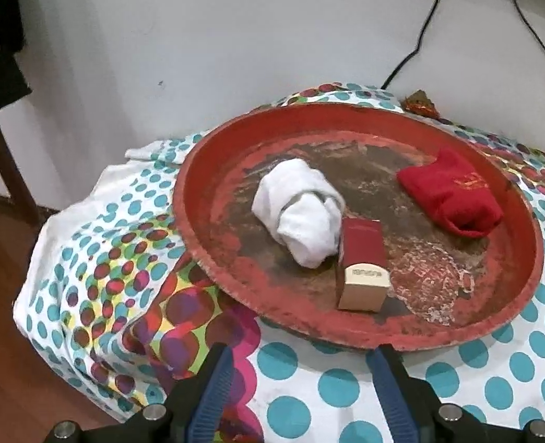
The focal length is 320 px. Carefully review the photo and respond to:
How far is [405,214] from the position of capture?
0.277m

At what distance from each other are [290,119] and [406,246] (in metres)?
0.214

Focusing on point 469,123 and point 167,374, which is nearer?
point 167,374

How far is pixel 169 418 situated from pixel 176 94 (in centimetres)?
67.4

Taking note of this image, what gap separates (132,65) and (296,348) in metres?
0.693

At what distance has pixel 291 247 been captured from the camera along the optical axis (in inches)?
8.50

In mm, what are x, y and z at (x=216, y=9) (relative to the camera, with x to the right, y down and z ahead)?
(-109, -388, 485)

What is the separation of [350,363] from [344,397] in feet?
0.074

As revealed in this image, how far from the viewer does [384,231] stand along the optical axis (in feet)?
0.854

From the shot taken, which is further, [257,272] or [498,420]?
[257,272]

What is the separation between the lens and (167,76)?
60.8 centimetres

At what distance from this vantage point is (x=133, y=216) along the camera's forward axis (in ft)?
1.553

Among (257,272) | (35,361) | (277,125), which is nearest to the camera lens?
(257,272)

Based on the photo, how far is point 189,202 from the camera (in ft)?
0.824

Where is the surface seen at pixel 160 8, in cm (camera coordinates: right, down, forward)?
(-22.9, -42.8, 50.7)

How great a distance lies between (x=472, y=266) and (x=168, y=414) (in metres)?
0.251

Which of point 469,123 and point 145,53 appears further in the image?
point 145,53

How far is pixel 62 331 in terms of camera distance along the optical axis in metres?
0.335

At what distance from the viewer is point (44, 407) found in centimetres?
69.4

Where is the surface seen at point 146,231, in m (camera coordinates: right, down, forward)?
(-0.168, 0.010, 0.406)

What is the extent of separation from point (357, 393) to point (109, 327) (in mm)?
282

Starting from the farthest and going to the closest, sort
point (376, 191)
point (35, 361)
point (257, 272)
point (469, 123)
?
1. point (35, 361)
2. point (469, 123)
3. point (376, 191)
4. point (257, 272)

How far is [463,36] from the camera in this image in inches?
14.67
